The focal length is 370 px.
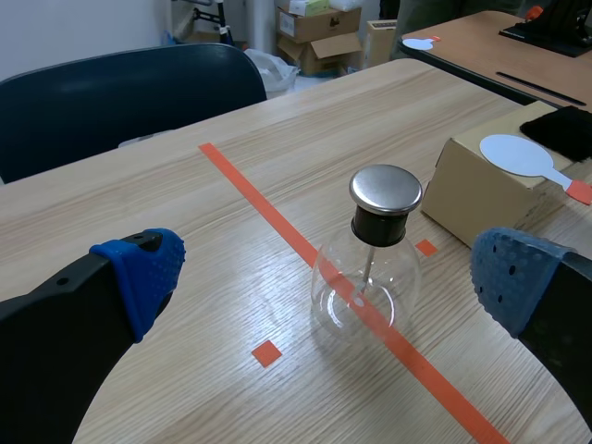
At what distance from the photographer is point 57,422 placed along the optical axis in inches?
2.77

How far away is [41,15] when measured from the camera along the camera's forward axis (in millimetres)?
1160

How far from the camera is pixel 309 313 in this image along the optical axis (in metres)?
0.351

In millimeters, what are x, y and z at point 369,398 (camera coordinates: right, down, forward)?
(58, 140, 298)

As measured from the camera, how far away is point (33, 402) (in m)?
0.065

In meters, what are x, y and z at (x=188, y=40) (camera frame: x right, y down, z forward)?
(-0.613, -1.048, 1.996)

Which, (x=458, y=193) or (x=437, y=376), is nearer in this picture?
(x=437, y=376)

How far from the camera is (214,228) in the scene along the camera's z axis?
0.420 metres

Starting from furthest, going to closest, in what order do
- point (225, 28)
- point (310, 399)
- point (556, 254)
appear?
point (225, 28), point (310, 399), point (556, 254)

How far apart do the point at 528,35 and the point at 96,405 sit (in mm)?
1114

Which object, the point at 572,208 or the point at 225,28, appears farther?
the point at 225,28

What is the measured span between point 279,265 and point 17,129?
1.417ft

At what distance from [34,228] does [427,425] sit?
451 mm

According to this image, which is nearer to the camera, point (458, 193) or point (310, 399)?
point (310, 399)

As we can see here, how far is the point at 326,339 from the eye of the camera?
0.332 m

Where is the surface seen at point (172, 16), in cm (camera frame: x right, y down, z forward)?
(-63.4, -106.9, 180.3)

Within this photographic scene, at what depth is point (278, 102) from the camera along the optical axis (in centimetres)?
62.9

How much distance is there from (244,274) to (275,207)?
0.104m

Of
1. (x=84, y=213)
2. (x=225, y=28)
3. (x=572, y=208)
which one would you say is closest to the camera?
(x=84, y=213)

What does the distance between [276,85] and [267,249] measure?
1.818 metres

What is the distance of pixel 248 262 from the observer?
0.390 metres

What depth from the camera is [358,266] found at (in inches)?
11.05

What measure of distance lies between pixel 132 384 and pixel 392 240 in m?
0.241
